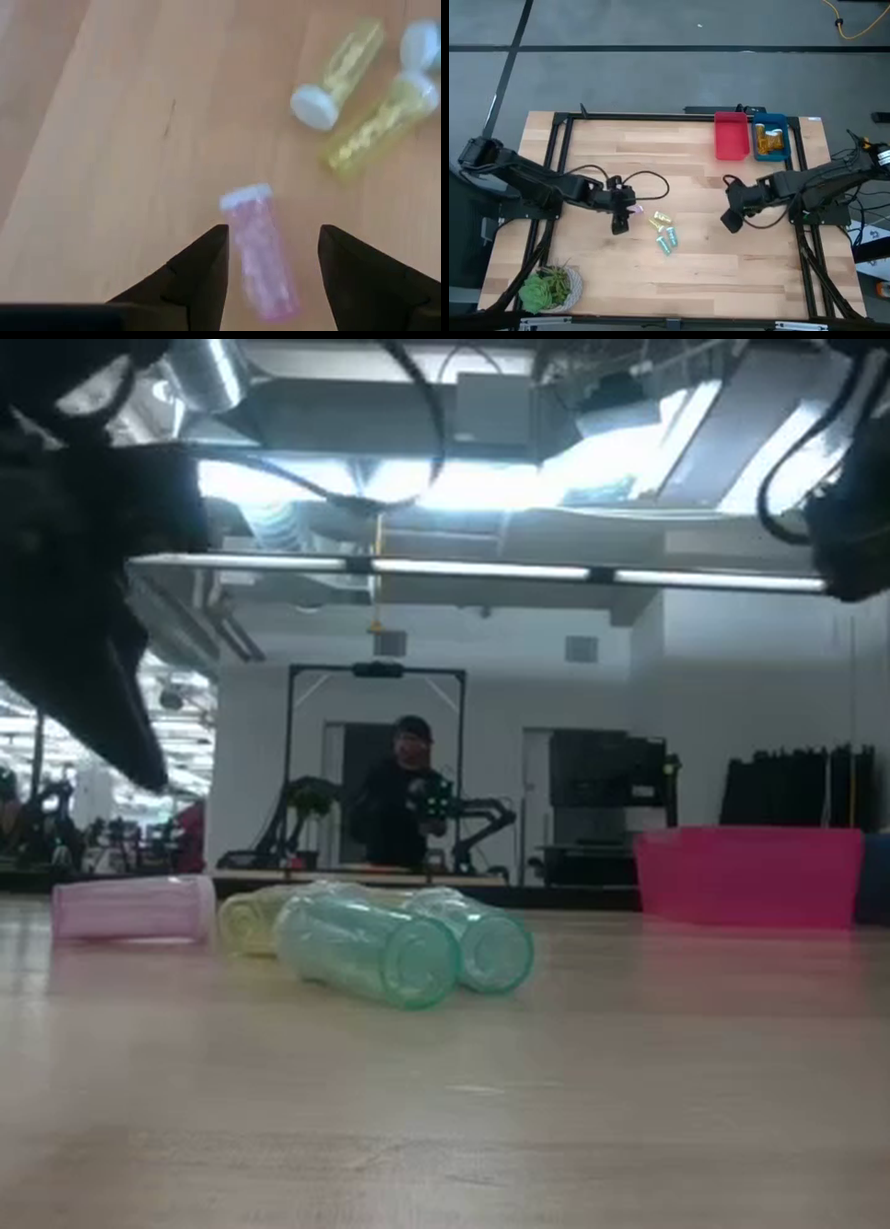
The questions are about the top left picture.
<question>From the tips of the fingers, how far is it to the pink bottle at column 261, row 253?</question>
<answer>Right now, the pink bottle at column 261, row 253 is 56 mm from the gripper tips.</answer>
